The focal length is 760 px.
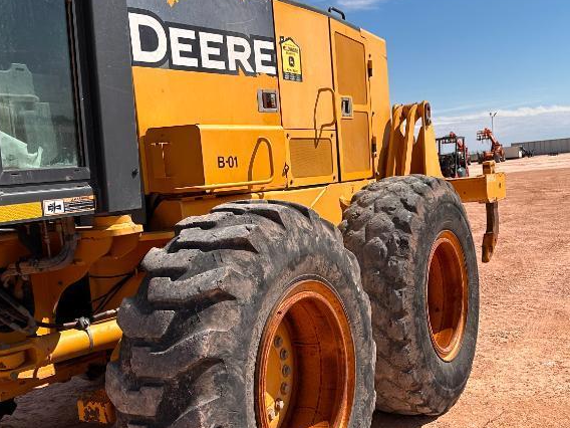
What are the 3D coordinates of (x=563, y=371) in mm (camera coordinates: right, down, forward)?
(2181, 1229, 5850)

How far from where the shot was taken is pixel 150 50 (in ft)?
12.5

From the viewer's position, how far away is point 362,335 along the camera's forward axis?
3.76m

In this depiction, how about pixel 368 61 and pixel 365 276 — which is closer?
pixel 365 276

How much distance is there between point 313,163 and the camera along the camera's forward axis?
5.14 m

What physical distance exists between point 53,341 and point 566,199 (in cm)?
2101

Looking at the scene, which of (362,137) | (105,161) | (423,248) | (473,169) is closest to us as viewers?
(105,161)

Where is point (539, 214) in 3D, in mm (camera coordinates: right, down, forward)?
(6399, 17, 19042)

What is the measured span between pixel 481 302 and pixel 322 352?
575 cm

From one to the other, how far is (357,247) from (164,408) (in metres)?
2.23

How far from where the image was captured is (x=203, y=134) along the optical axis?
3.50m

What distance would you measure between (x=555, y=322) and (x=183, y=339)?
5.78 meters

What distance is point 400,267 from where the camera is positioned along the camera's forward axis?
4.63m

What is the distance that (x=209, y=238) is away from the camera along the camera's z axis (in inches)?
117

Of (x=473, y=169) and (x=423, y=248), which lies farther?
(x=473, y=169)

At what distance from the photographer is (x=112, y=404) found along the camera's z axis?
290 centimetres

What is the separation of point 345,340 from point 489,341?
3749 mm

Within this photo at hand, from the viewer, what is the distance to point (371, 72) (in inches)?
246

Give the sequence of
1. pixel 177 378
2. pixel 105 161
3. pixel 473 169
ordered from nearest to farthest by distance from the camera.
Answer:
pixel 177 378
pixel 105 161
pixel 473 169

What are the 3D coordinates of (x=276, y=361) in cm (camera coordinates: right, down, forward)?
(-4, 71, 364)

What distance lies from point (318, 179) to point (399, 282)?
100 centimetres

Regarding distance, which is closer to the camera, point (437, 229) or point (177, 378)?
point (177, 378)

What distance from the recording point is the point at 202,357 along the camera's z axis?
2.70 metres
